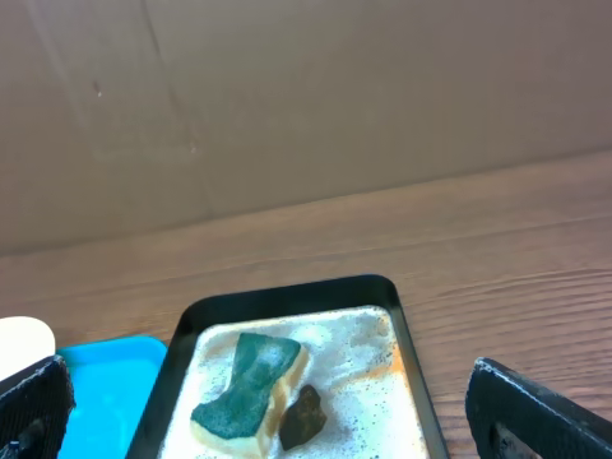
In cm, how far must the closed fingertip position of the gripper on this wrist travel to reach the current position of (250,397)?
20.2

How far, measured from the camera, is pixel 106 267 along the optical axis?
57.0cm

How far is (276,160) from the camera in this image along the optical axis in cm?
60.2

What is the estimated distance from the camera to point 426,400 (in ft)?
0.896

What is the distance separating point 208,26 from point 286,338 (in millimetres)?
401

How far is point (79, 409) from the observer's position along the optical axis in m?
0.332

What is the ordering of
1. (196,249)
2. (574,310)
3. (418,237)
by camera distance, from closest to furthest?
(574,310) < (418,237) < (196,249)

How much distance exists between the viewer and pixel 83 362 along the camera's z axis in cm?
37.9

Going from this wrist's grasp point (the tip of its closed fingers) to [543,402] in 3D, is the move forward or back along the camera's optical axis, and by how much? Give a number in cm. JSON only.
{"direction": "back", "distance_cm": 2.1}

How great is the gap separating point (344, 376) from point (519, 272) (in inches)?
7.96

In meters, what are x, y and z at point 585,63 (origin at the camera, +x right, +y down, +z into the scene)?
(0.345, -0.206, 0.542)

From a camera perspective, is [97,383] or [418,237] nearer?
[97,383]

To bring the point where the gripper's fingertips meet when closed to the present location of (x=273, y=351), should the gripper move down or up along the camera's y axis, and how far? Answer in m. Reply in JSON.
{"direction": "down", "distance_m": 0.057}

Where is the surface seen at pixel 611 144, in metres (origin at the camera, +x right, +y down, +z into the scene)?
(0.410, -0.115, 0.595)

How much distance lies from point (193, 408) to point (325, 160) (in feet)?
1.316

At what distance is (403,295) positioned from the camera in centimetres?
39.9

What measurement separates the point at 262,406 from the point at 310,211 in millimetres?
365

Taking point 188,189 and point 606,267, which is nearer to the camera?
point 606,267

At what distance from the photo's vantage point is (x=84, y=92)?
54.8 centimetres

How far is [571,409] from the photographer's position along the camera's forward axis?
0.071 meters

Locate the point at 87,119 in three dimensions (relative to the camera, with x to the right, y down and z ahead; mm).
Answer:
(-316, -160, 567)

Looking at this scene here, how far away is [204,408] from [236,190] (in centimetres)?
39.5

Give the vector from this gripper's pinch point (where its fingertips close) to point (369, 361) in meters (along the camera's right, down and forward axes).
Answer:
(0.056, 0.065, 0.223)

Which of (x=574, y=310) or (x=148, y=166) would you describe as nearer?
(x=574, y=310)

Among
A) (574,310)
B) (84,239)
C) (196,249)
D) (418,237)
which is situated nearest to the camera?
(574,310)

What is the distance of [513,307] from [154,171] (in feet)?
1.625

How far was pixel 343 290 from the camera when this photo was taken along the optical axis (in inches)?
14.62
